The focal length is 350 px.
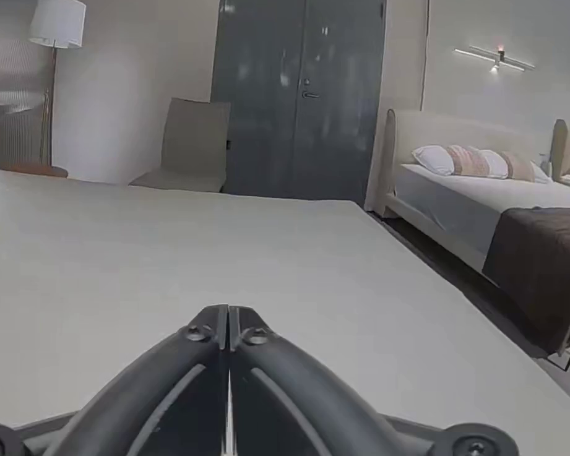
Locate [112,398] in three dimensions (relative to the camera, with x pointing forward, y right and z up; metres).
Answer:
(0.066, -0.035, -0.039)

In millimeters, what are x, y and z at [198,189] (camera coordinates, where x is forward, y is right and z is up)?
(1702, -426, 188)

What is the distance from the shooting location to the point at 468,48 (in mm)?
2829

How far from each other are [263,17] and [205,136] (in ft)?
4.360

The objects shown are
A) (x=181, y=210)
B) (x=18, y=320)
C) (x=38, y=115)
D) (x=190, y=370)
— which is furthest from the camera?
(x=38, y=115)

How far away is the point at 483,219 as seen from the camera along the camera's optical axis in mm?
1789

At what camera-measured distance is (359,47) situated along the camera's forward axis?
2.694 m

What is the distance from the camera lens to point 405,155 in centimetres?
282.7

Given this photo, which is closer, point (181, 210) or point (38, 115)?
point (181, 210)

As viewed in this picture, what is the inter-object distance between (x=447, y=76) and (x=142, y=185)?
2.836m

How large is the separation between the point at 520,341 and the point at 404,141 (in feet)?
6.248

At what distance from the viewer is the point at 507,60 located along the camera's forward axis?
9.612 ft

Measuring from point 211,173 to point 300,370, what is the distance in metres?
1.901

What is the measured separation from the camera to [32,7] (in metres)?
1.705

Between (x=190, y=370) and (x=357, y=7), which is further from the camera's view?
(x=357, y=7)

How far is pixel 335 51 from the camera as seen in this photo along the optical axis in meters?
2.668

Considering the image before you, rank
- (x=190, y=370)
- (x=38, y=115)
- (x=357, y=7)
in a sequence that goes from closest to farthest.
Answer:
(x=190, y=370)
(x=38, y=115)
(x=357, y=7)

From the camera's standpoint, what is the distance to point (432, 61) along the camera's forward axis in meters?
2.809

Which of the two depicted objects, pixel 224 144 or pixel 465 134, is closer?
pixel 224 144

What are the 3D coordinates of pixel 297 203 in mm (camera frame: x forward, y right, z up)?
(1311, 49, 88)

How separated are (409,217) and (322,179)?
84.4cm

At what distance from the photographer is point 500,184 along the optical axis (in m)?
2.344

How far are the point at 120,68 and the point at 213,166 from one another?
134.8 cm
